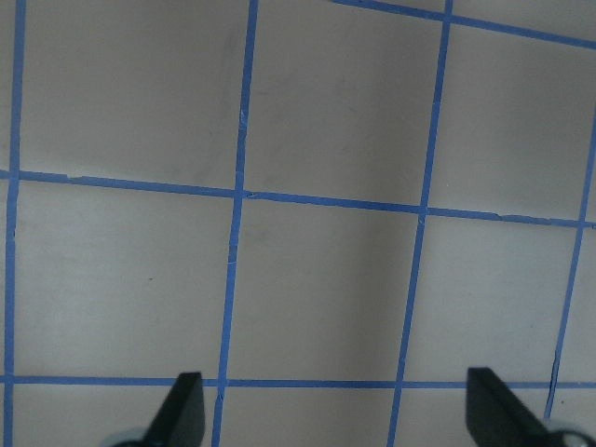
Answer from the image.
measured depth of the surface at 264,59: 19.6 inches
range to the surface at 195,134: 19.5 inches
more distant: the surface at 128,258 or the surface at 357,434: the surface at 357,434
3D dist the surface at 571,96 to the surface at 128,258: 23.4 inches
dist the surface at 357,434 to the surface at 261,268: 10.4 inches
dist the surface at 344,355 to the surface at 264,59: 14.9 inches
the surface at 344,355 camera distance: 22.1 inches
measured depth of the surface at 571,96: 22.2 inches
